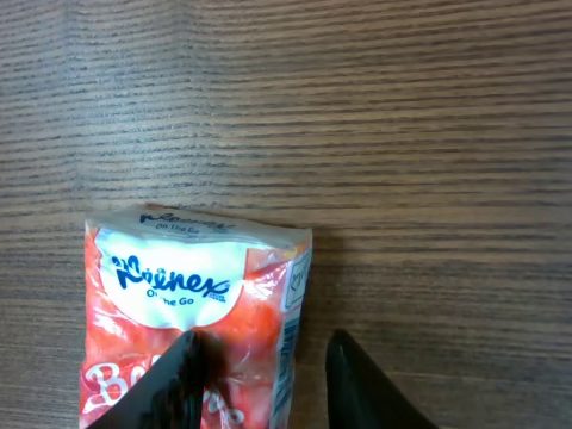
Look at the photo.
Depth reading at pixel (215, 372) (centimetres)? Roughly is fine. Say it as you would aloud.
Nine centimetres.
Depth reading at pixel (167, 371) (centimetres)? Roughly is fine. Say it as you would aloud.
Seven centimetres.
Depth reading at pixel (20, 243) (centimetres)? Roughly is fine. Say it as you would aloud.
Thirteen centimetres.
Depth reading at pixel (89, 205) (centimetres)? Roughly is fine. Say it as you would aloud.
Twelve centimetres.
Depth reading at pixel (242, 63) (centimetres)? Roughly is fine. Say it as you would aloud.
Eleven centimetres.
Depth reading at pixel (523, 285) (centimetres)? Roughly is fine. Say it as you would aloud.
Ten centimetres.
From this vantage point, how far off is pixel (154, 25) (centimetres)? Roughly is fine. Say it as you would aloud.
Eleven centimetres.
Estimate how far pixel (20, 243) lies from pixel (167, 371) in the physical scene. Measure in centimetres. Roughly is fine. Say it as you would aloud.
Nine centimetres.
